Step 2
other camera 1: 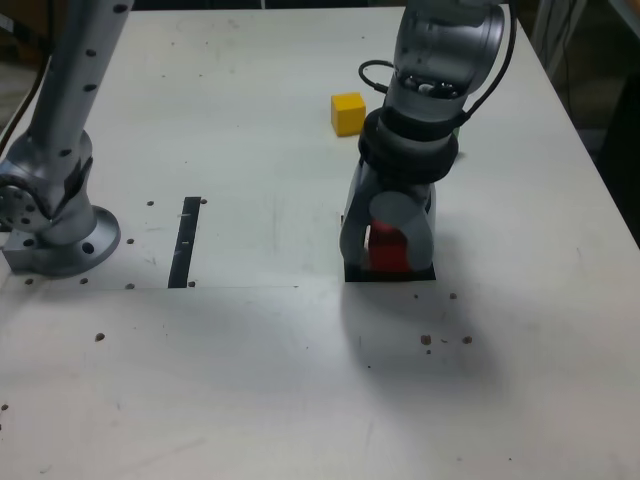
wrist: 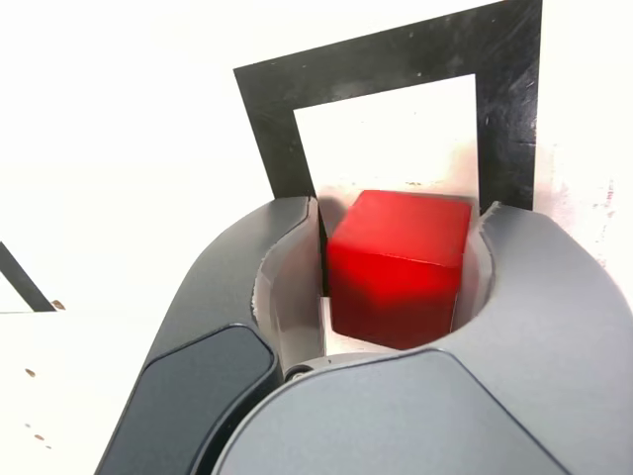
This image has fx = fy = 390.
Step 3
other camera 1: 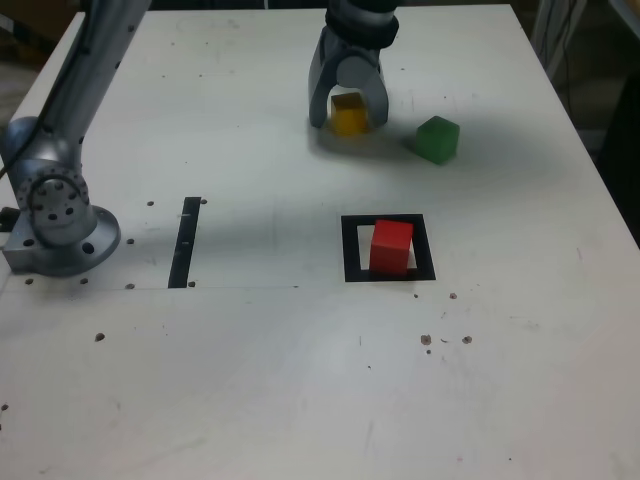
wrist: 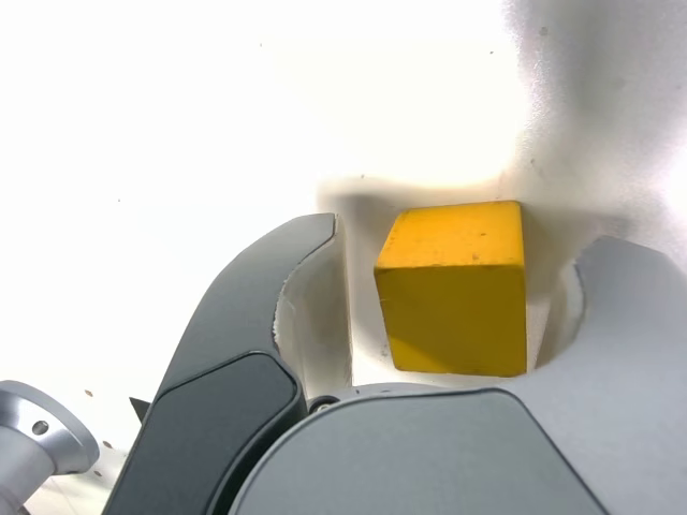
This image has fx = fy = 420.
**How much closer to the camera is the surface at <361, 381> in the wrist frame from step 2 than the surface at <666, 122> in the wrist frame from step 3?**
2.1 in

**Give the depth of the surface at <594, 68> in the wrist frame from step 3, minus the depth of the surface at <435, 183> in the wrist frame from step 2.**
-1.2 in

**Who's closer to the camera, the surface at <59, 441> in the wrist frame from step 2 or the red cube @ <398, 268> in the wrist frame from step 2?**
the red cube @ <398, 268> in the wrist frame from step 2

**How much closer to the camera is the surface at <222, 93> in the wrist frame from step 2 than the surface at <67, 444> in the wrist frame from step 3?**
7.8 in

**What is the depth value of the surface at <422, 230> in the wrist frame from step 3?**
approx. 5.2 in

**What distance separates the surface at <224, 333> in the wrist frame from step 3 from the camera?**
approx. 3.1 in

